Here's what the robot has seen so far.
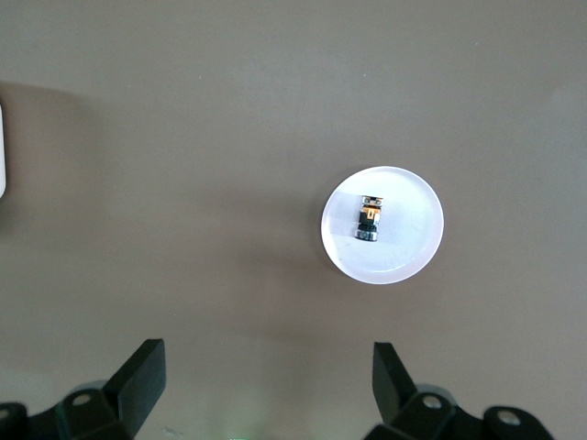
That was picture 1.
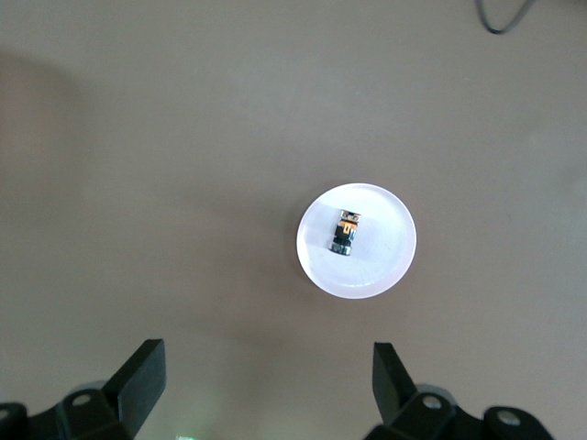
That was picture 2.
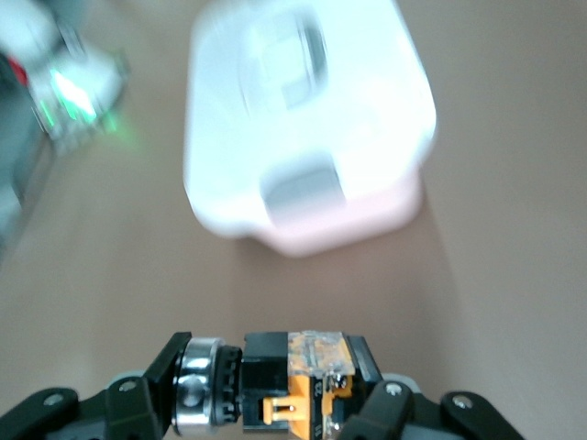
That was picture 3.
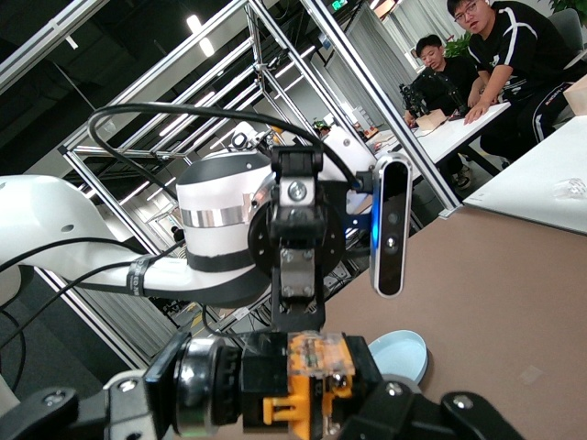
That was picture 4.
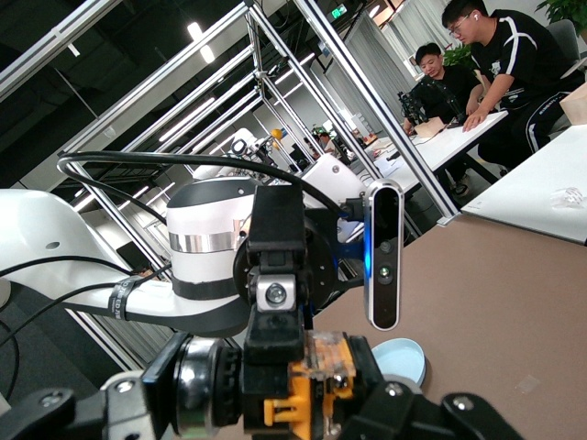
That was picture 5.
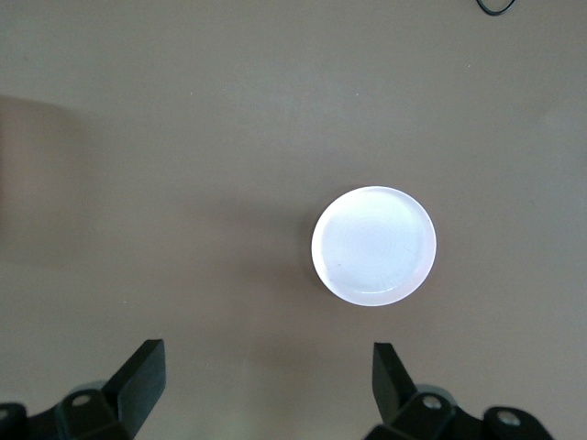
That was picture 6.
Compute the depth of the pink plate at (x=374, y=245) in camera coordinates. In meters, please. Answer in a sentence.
That's 0.544 m.

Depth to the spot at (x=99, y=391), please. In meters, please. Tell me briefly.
About 0.109 m.

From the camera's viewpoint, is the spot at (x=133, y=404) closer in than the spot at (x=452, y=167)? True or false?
true

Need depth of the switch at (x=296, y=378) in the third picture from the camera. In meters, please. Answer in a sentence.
The switch at (x=296, y=378) in the third picture sits about 0.118 m away.

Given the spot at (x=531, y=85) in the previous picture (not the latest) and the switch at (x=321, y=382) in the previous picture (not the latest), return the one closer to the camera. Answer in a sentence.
The switch at (x=321, y=382) in the previous picture (not the latest) is closer.

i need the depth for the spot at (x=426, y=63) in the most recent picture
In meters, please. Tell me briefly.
Around 0.503 m.

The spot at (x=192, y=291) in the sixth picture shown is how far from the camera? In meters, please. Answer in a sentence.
I'd estimate 0.573 m.

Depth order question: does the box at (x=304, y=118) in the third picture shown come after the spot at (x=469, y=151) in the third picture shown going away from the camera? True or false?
false

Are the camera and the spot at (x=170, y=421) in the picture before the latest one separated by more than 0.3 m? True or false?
false

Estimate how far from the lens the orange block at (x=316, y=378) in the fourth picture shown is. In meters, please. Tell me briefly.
About 0.120 m from the camera.

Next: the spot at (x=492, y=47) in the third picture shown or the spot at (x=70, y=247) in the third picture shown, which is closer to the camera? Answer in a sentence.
The spot at (x=492, y=47) in the third picture shown is the nearer one.

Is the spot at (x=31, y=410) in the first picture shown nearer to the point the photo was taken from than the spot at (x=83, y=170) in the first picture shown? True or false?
false

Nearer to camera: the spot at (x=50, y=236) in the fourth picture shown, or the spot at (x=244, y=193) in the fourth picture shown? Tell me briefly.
the spot at (x=244, y=193) in the fourth picture shown

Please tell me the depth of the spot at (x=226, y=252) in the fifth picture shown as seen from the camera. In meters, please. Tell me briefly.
About 0.282 m from the camera.

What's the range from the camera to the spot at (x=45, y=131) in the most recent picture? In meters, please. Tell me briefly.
0.537 m.

